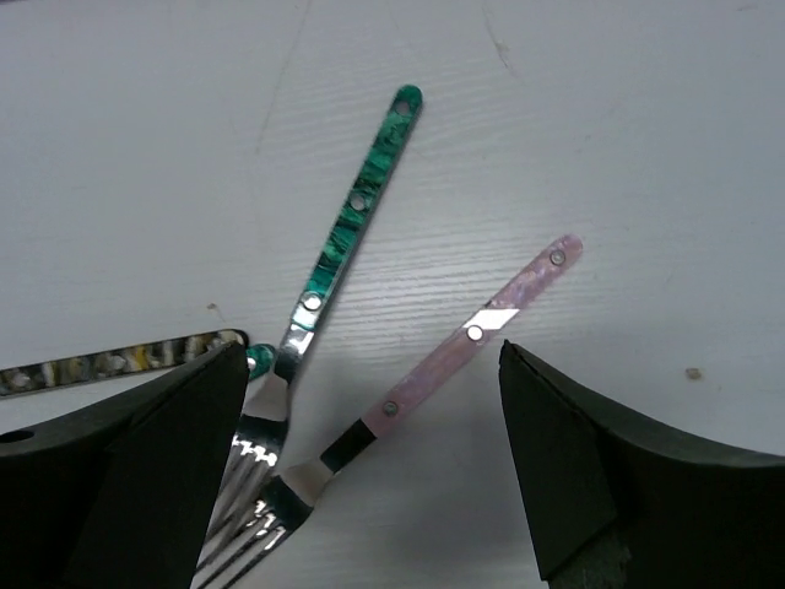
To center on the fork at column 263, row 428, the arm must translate left.
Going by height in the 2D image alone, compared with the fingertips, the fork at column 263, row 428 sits lower.
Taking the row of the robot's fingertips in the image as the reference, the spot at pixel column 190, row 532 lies below it.
